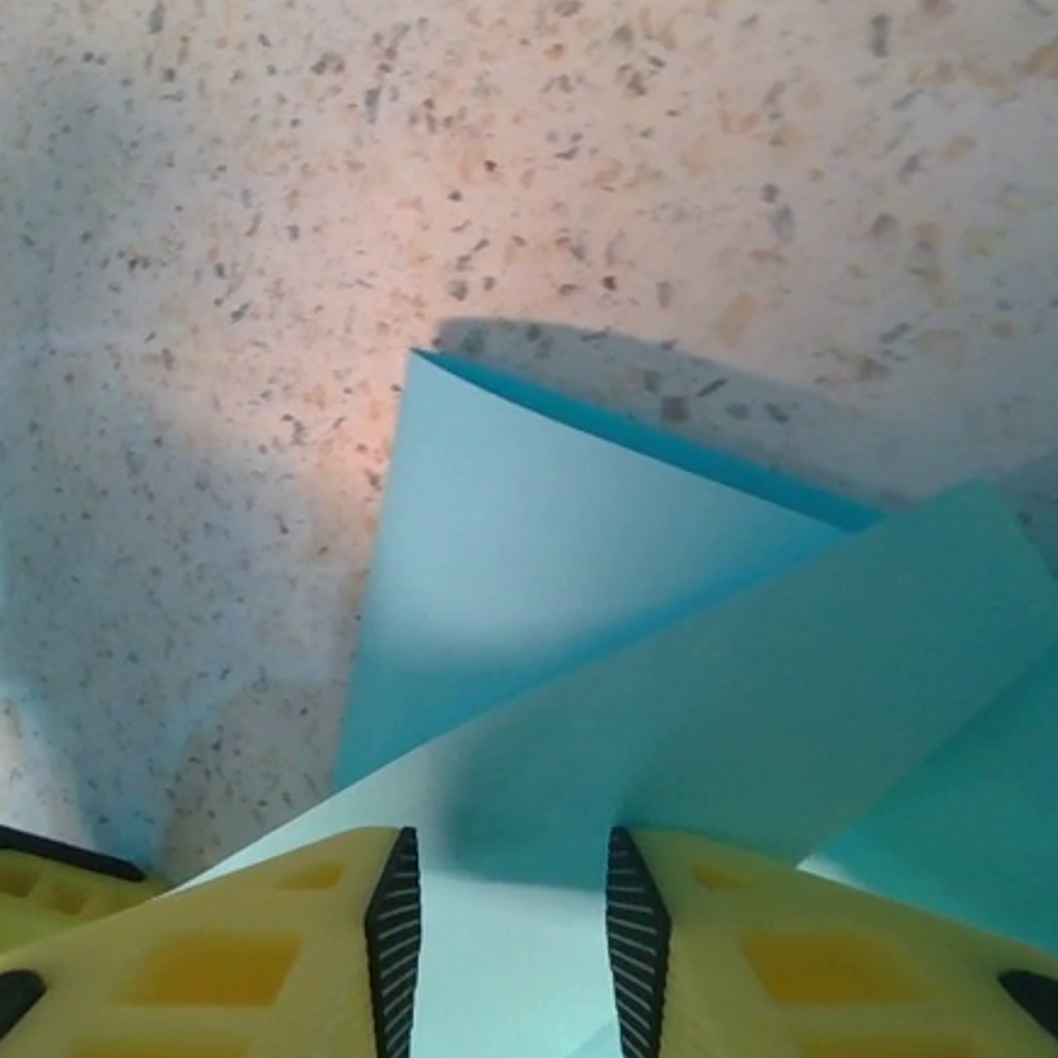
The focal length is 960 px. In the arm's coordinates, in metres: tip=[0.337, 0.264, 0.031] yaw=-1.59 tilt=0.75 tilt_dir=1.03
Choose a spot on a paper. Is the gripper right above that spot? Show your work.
Paper: at (570, 584)
Going straight down, the gripper lands at: (602, 820)
Offset right in the image ≈ -0.008 m
Offset up in the image ≈ 0.025 m
Image right, in the arm's axes = (cos(yaw), sin(yaw)) = (cos(-1.59), sin(-1.59)) = (-0.019, -1.000)
Image up, in the arm's axes = (-sin(yaw), cos(yaw)) = (1.000, -0.019)
Move = offset right × image right + offset up × image up = -0.008 × (-0.019, -1.000) + 0.025 × (1.000, -0.019) = (0.025, 0.008) m
New position = tip + move = (0.337, 0.264) + (0.025, 0.008) = (0.362, 0.272) m
Length of the move = √(0.025² + 0.008²) = 0.026 m
Lined up (within 0.02 m)? 0.026 ≥ 0.02, so no
